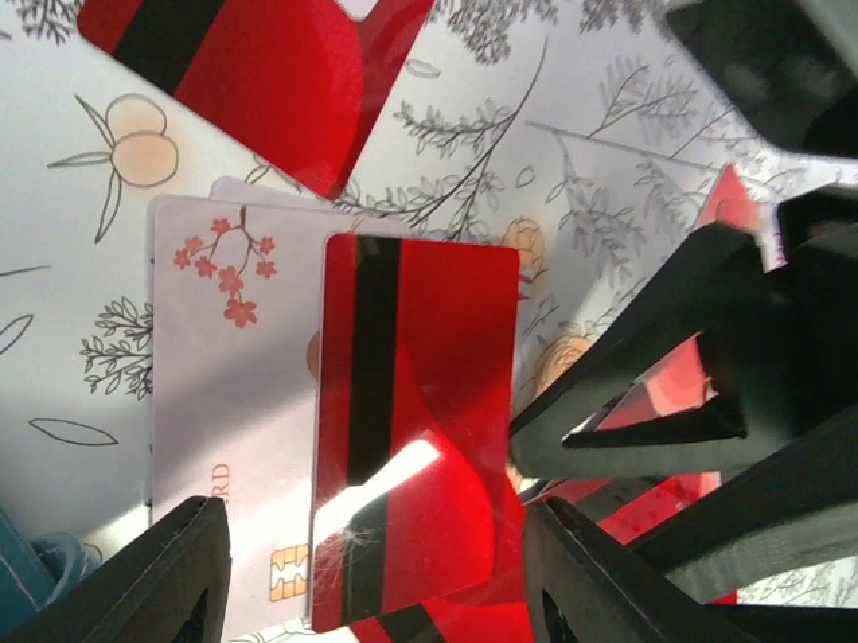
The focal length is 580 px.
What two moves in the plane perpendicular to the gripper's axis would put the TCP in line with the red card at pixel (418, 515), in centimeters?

1.0cm to the right, then 3.0cm down

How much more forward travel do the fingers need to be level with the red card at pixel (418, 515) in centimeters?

3.4cm

